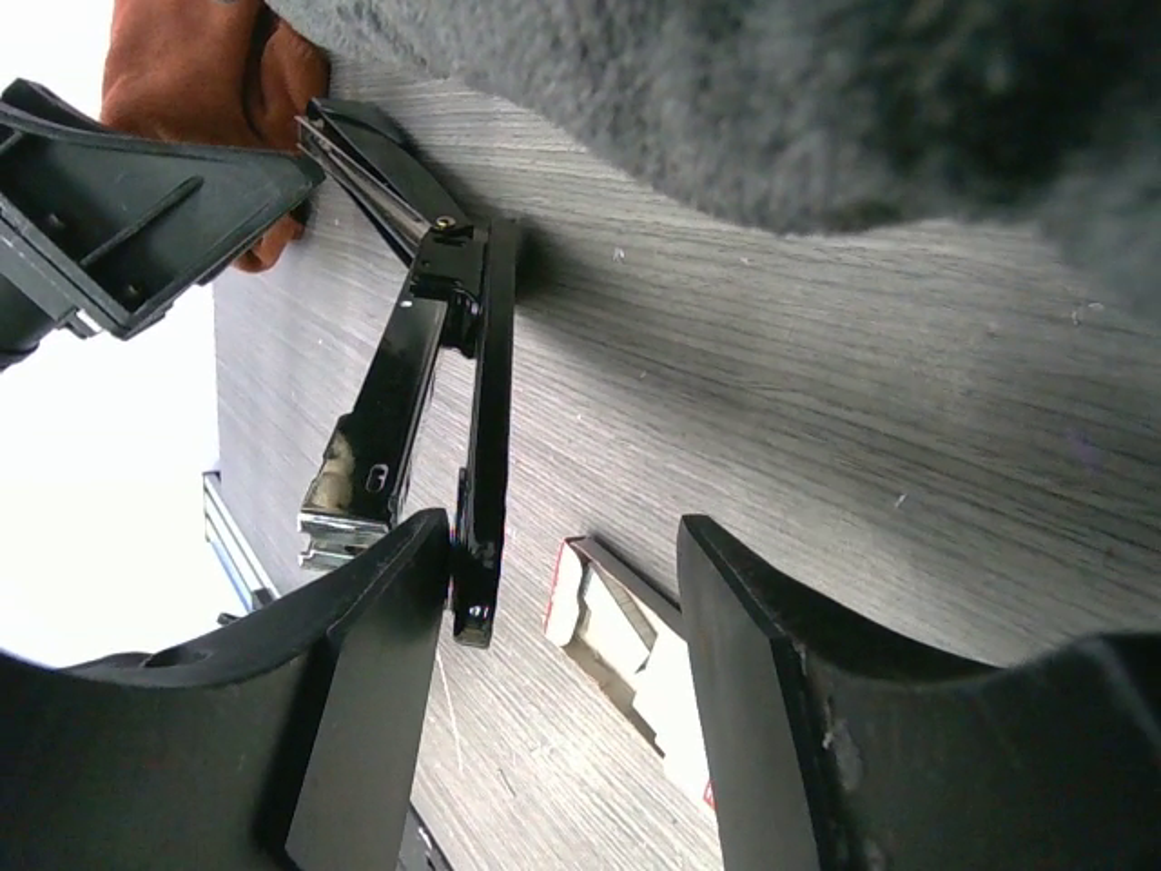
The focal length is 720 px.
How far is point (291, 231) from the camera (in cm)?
39.8
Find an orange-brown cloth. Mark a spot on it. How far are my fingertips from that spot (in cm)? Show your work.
Where the fingertips would meet: at (560, 529), depth ~ 14.9 cm
Orange-brown cloth: at (200, 71), depth ~ 33.5 cm
Ahead = object depth - fingertip depth = 33.5 - 14.9 = 18.6 cm
Right of the fingertips ~ -17.4 cm
Down from the fingertips ~ -19.4 cm
Distance = sqrt(ahead**2 + right**2 + down**2) = sqrt(18.6**2 + (-17.4)**2 + (-19.4)**2) = 32.0 cm
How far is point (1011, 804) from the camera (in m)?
0.043
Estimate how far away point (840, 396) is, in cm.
15.4
